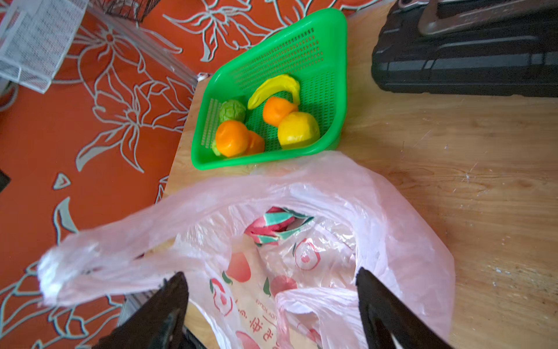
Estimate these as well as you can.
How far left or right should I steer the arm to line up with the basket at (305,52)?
7.6 cm to the right, approximately.
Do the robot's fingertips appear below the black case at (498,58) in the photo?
Yes.
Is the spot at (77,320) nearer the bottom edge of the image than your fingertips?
Yes.
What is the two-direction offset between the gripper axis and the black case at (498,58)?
25.0 cm to the right and 9.2 cm up should do it.
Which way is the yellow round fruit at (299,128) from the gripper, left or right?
That's right.
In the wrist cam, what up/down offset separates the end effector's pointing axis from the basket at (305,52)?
10.7 cm up relative to the gripper axis.
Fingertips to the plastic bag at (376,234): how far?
approx 15.7 cm
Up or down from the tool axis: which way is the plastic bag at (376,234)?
For pointing at the plastic bag at (376,234), the required vertical shift in the gripper frame is down.
